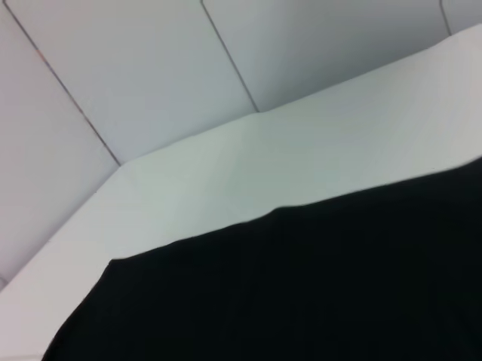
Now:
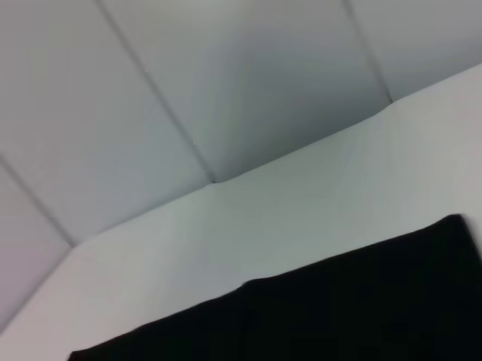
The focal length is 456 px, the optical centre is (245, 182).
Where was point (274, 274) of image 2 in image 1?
[304, 204]
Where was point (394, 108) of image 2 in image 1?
[453, 42]
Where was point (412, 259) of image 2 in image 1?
[443, 198]
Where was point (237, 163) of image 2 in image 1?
[281, 93]
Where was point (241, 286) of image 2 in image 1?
[270, 211]
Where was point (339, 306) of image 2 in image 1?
[361, 237]
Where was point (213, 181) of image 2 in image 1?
[257, 110]
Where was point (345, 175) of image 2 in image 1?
[388, 111]
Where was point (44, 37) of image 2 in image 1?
out of view
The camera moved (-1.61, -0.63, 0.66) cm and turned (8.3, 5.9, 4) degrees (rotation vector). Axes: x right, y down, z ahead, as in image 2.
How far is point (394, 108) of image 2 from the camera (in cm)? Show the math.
Same point in image 1: (453, 42)
Lens distortion: small
Without the rotation = (453, 42) rotated by (-8.3, -5.9, -4) degrees = (386, 104)
Disparity in x = 386 - 394 = -8 px, too small to triangulate
Depth ≈ 79.4 cm
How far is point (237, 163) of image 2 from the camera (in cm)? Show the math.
Same point in image 1: (281, 93)
Lens distortion: small
Without the rotation = (281, 93) rotated by (-8.3, -5.9, -4) degrees = (230, 160)
Disparity in x = 230 - 237 = -7 px, too small to triangulate
Depth ≈ 90.2 cm
